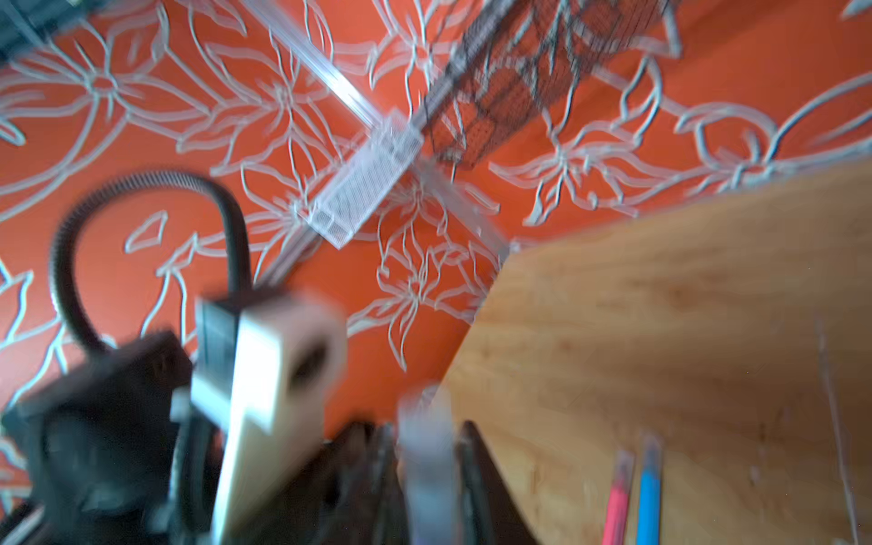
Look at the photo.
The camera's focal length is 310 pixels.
> Which direction, right or left, would a camera pan that heads away from the pink pen at [619, 498]?
left
> If the blue pen at [652, 470] gets towed away from the middle of the image, which side goes first, left or right?
right
> Would the blue pen at [652, 470] mostly fit inside a crop of the image's right half?
yes
> For 'the gripper does not have the pink pen at [619, 498] on its ___ side' to be accurate in the camera view, which word goes in the blank, right or left?
left
